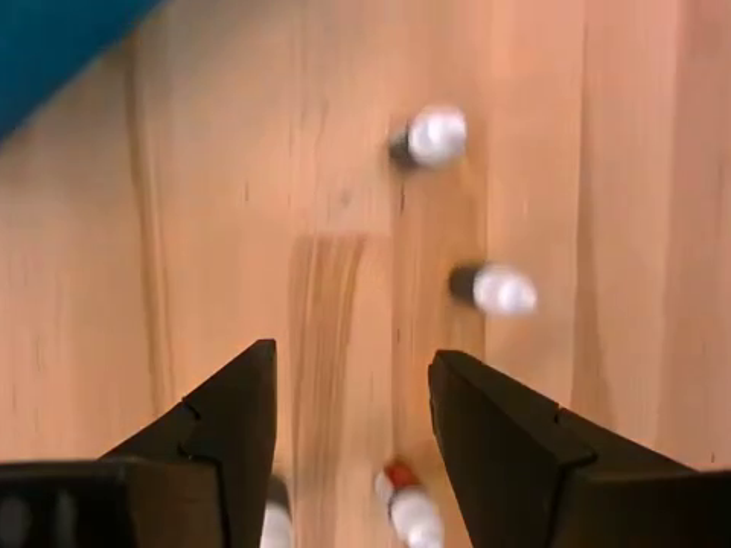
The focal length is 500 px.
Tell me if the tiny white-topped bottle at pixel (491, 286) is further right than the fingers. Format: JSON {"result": true}
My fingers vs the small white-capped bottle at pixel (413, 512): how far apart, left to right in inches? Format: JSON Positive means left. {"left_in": -1}
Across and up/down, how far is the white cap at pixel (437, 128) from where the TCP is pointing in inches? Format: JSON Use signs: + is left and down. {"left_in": -1, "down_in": -2}
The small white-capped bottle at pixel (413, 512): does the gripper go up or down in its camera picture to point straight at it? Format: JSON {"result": "down"}
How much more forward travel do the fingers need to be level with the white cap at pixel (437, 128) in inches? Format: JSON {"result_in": 3}
